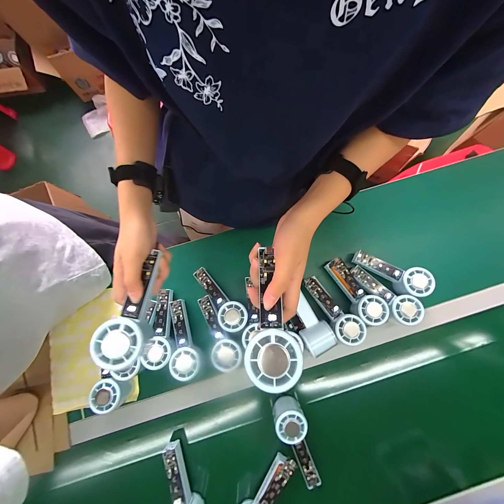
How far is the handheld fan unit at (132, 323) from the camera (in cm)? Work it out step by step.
Edges: (161, 253), (90, 355)
Actual size: about 15.8 cm
Apparent size = sqrt((161 - 90)^2 + (355 - 253)^2) = 124 px
Focal length: about 230 px
Distance from the camera = focal length * actual size / apparent size = 230 * 15.8 / 124 = 29.3 cm
